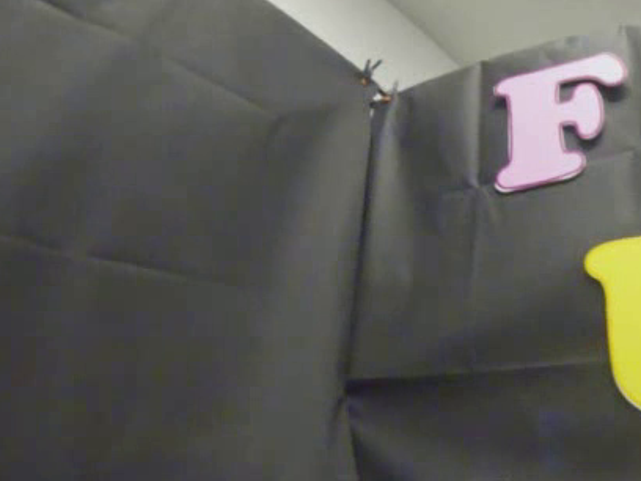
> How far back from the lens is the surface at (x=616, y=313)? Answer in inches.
25.9 in.
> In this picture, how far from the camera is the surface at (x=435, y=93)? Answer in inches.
50.2 in.
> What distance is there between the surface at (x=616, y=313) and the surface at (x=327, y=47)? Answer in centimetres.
110.2 cm.
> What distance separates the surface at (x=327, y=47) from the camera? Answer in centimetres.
133.5 cm.
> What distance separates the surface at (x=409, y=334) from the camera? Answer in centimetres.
97.7 cm.
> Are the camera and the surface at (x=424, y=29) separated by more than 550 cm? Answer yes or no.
No.
